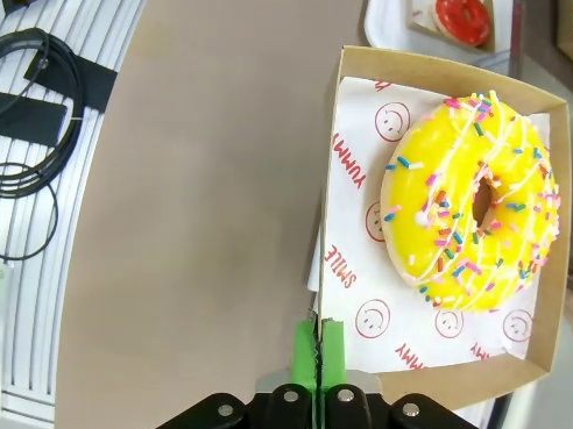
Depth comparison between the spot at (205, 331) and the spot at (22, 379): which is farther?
spot at (22, 379)

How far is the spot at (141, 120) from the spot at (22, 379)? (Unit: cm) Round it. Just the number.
42

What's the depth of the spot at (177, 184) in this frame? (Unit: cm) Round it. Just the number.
43

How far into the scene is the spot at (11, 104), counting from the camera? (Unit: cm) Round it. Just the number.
48

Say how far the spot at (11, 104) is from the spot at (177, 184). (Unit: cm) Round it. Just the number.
29

